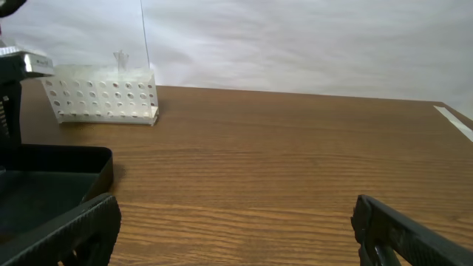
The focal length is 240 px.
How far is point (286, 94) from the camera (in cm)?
62.7
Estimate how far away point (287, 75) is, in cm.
61.1
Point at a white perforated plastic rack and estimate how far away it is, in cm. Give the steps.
Pixel: (96, 93)
Edges: (47, 93), (157, 96)
Size in the image = √((157 − 47)² + (96 − 93)²) = 110 px
Actual size ≈ 19.4 cm
Distance = focal length × actual size ÷ size in the image = 240 × 19.4 ÷ 110 = 42.3 cm
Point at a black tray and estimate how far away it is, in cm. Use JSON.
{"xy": [56, 176], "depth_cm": 33.4}
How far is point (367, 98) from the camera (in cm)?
63.6
